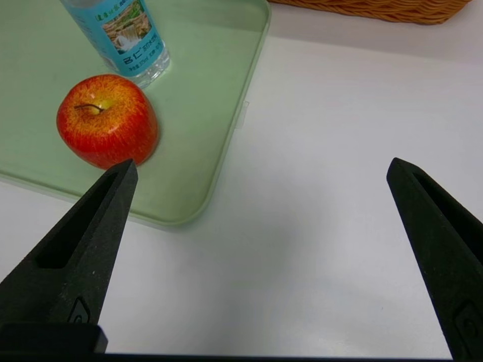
[INFO] shallower of the apple and the green tray: apple
[INFO] required jaw opening for the apple (inches): 3.2
